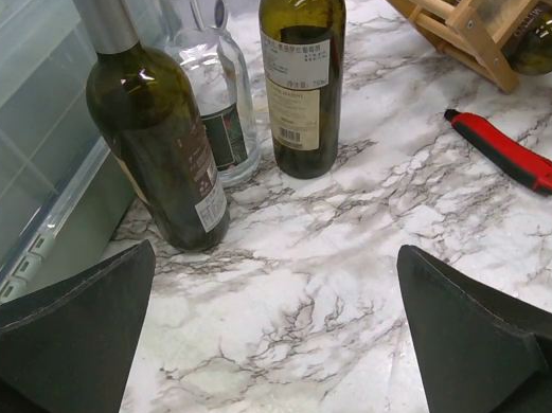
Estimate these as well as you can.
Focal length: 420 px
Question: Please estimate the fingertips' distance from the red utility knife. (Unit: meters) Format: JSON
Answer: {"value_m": 0.40}

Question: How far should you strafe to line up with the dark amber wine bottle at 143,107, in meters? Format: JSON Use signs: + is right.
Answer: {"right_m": -0.09}

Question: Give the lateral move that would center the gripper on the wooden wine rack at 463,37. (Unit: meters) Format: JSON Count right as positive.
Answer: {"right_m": 0.17}

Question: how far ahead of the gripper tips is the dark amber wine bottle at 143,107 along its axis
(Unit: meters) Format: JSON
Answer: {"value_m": 0.15}

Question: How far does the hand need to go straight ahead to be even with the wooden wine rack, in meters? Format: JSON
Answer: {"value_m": 0.28}

